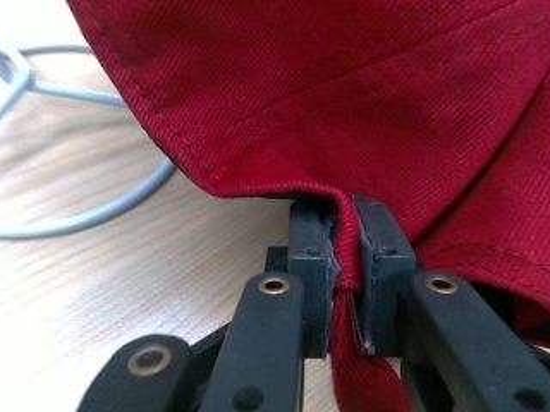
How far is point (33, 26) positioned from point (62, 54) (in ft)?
0.117

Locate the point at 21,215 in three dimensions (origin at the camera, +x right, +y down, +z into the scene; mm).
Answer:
(-113, 4, 173)

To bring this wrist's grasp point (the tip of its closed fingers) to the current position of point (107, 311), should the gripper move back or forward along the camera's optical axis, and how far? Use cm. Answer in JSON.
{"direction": "forward", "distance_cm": 4.0}

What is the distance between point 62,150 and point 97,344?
104 millimetres

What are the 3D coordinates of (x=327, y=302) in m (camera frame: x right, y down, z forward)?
(0.012, 0.021, 0.081)

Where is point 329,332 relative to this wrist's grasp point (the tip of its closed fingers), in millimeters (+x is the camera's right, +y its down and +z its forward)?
(-4, 21, -30)

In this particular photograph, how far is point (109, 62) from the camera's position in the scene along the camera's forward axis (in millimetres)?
91

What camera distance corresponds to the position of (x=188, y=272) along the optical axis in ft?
0.545

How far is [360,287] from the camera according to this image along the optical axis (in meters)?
0.085

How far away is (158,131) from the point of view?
98 mm

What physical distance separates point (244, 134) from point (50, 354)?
111mm

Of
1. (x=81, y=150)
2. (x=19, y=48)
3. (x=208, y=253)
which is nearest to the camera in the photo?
(x=208, y=253)

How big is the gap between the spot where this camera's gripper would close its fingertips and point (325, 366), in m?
0.067

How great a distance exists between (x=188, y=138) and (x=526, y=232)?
86mm

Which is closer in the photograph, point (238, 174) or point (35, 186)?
point (238, 174)

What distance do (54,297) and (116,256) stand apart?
0.027 metres

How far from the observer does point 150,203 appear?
0.184 metres

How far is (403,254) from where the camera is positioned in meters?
0.078

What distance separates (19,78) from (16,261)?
85 mm

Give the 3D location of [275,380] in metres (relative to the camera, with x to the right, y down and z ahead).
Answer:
(0.000, 0.024, 0.051)

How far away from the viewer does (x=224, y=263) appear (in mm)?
170

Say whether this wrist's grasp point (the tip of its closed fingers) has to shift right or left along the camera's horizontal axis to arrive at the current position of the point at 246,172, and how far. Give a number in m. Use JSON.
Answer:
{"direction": "left", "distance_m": 0.024}

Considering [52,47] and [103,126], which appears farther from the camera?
[52,47]

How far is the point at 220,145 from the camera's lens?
10.0cm

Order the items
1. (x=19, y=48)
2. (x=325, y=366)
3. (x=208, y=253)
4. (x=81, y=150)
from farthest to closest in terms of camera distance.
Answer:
1. (x=19, y=48)
2. (x=81, y=150)
3. (x=208, y=253)
4. (x=325, y=366)

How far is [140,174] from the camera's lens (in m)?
0.192

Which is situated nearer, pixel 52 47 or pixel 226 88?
pixel 226 88
